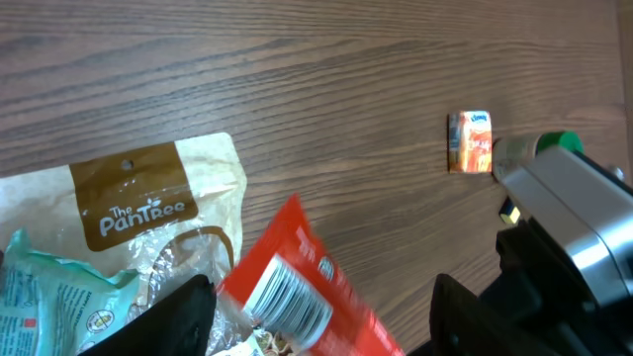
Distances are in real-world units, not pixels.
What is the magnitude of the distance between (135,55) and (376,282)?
0.991ft

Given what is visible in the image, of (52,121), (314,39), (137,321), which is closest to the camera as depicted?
(137,321)

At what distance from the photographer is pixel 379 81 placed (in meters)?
0.35

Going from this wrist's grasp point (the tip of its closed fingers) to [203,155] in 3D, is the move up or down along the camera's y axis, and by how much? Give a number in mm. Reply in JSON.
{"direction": "up", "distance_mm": 52}

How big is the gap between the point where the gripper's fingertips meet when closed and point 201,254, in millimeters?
164

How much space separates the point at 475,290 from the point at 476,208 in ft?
0.36

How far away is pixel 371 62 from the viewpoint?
34.3 cm

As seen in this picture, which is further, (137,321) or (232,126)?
(232,126)

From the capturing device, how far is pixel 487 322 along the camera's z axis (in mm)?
67

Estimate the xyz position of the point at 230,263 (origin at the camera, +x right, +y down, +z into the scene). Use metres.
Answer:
(-0.070, 0.069, 0.260)

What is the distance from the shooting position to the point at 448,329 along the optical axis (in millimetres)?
72

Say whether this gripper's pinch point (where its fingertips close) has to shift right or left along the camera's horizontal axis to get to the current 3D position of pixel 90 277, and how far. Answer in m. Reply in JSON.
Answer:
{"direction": "left", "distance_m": 0.126}

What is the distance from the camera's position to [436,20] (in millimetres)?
392

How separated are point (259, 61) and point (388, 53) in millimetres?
151

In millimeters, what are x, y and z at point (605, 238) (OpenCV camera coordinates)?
(83, 17, 91)

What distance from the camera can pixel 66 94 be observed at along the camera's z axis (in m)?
0.22

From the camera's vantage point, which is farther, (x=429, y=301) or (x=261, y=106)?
(x=261, y=106)

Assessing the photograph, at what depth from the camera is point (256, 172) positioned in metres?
0.28

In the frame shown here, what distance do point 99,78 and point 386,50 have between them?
27.2 centimetres

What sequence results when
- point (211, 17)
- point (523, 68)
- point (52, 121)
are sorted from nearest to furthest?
point (52, 121) < point (211, 17) < point (523, 68)

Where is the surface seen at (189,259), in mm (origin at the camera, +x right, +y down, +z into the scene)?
(-92, 58, 231)

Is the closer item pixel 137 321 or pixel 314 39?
pixel 137 321

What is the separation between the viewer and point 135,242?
210 millimetres

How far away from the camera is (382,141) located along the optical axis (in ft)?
1.14

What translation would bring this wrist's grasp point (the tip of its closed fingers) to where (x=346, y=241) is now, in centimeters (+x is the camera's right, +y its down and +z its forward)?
(3.0, 3.0, 23.0)

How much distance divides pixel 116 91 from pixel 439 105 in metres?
0.34

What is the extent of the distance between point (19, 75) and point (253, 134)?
0.16m
